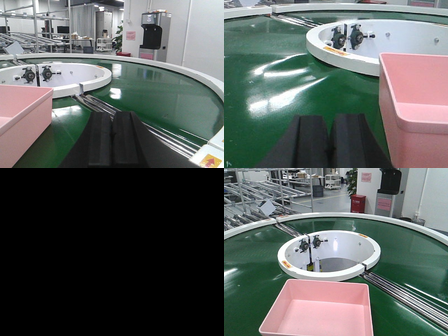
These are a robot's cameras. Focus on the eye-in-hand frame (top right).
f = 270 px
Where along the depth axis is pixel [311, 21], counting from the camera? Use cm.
About 117 cm
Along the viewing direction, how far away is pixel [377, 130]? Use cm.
About 44 cm
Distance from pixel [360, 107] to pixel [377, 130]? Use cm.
About 7 cm
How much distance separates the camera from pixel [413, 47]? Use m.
About 1.12 m
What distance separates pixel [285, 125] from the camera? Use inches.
About 17 in
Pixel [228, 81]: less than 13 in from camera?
No
